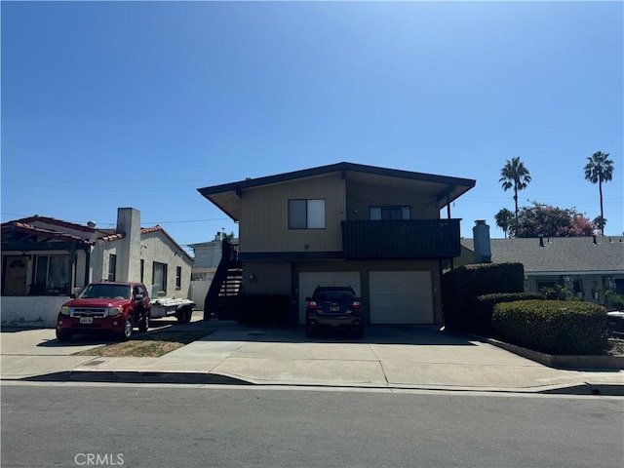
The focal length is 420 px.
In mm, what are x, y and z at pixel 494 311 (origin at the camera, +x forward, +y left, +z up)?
(12562, -5409, -2293)

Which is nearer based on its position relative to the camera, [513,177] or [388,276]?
[388,276]

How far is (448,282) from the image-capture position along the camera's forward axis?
16.3 meters

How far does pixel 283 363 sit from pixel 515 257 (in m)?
21.6

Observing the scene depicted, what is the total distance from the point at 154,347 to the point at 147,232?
11.9 m

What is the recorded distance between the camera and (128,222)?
747 inches

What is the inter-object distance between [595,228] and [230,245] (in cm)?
4697

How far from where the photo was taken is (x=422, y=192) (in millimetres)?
18859

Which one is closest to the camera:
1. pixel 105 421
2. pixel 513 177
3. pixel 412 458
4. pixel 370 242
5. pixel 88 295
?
pixel 412 458

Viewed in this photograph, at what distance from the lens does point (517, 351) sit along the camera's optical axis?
35.2 feet

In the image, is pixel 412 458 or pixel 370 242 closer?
pixel 412 458

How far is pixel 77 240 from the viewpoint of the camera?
15.9 metres

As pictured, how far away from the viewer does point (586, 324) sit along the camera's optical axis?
945cm

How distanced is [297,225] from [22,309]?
35.2 feet

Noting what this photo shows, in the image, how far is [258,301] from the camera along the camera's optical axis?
16.5 metres

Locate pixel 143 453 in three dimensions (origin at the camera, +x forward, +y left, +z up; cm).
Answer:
(425, 168, -220)

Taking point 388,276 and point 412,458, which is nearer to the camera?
point 412,458

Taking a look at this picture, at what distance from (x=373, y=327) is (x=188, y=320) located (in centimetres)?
839

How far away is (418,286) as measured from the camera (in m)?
18.0

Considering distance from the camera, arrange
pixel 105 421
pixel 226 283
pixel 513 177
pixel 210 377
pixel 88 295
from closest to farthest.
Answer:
pixel 105 421 → pixel 210 377 → pixel 88 295 → pixel 226 283 → pixel 513 177

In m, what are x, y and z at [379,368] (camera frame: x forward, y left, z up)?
(8.72, -1.39, -2.75)

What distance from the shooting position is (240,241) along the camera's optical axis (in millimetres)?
17406

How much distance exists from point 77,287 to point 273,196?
8295 mm
